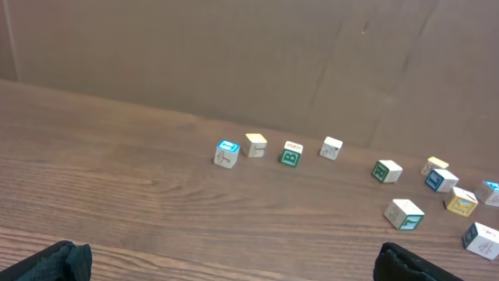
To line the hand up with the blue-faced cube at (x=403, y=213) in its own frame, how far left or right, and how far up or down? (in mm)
247 mm right, 171 mm down
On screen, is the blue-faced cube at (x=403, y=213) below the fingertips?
no
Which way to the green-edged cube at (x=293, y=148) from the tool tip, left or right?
right
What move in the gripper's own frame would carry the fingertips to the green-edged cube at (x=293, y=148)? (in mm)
122 mm right, 136 mm down, 380 mm forward
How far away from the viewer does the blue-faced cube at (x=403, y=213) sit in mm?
roughly 393 mm
